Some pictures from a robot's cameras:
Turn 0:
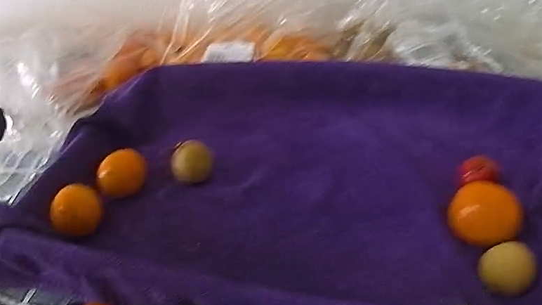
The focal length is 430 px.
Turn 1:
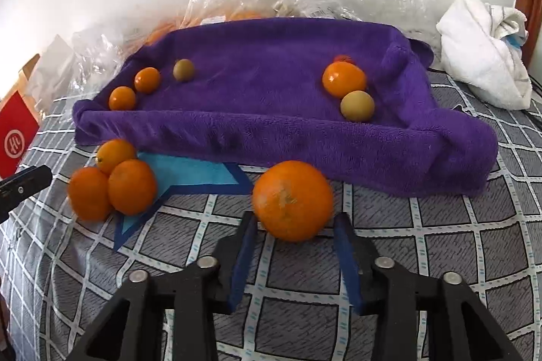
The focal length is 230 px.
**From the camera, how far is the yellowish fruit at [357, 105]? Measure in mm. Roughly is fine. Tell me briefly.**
The camera is 163 mm from the yellowish fruit at [357, 105].

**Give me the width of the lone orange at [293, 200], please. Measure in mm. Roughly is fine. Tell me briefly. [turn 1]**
Best guess: 39 mm.

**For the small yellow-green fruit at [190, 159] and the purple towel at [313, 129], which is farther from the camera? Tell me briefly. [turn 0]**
It would be the purple towel.

